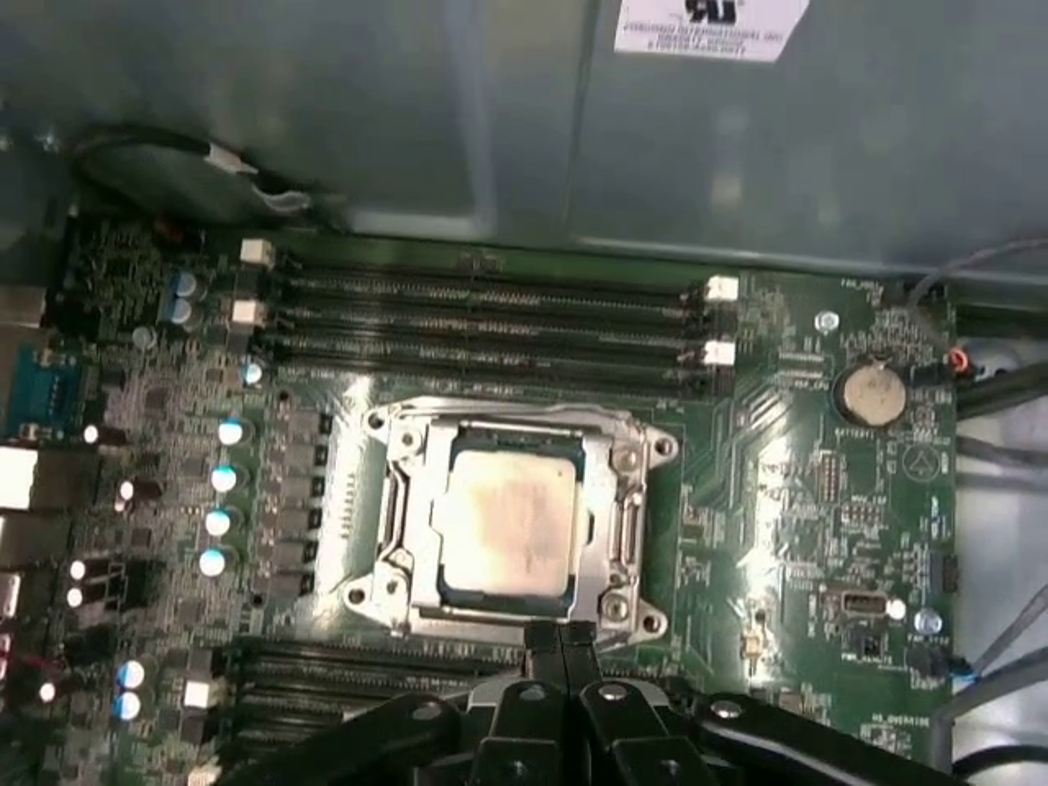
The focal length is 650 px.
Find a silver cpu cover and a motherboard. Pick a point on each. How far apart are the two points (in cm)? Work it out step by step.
Silver cpu cover: pixel (511, 524), depth ≈ 20.1 cm
Motherboard: pixel (321, 462), depth ≈ 21.1 cm
Gap in the image plane ≈ 6.4 cm
Depth gap = 21.1 - 20.1 = 1.0 cm
Distance = sqrt(gap in the image plane^2 + depth gap^2) = sqrt(6.4^2 + 1.0^2) = 6.5 cm
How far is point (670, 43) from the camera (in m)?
0.12
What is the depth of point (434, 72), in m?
0.13
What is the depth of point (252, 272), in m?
0.20
